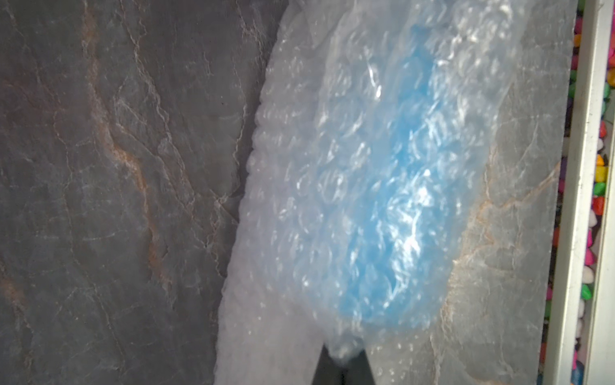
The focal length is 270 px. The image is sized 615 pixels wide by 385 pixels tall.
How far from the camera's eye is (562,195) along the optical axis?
0.151 metres

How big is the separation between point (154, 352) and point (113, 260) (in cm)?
6.1

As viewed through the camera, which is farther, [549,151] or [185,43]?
[185,43]

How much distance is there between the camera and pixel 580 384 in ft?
0.496

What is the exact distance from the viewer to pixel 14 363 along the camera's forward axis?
19.9cm

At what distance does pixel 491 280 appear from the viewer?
15.2 centimetres

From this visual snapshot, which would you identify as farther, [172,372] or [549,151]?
[172,372]

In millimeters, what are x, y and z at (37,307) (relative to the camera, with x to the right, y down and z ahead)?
(-174, 70, 196)

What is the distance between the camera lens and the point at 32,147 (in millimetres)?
195

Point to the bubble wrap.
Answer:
(281, 194)

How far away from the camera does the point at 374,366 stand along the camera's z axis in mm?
84

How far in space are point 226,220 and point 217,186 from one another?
21 mm

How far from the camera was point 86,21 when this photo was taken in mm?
188

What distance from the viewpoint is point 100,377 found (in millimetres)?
191

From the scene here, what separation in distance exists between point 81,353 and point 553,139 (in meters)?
0.321

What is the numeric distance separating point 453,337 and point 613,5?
209 mm

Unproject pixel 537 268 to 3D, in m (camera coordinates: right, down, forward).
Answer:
(0.139, 0.043, 0.148)
